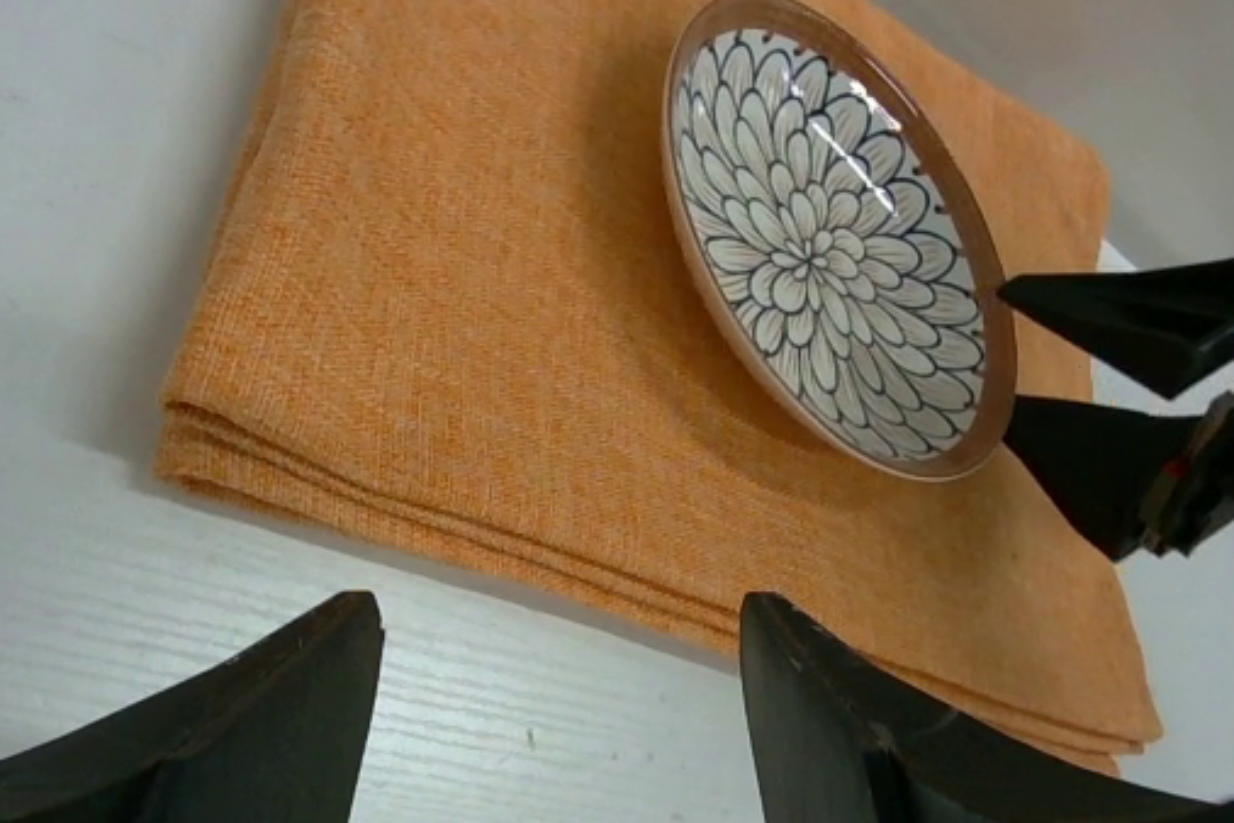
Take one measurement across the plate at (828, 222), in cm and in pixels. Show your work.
True size ≈ 19.9 cm
Opposite edges: (701, 12), (967, 471)
Apparent size = √((967 - 701)² + (471 - 12)²) = 531 px
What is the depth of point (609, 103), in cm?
35.0
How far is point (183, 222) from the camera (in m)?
0.245
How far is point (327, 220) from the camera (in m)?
0.238
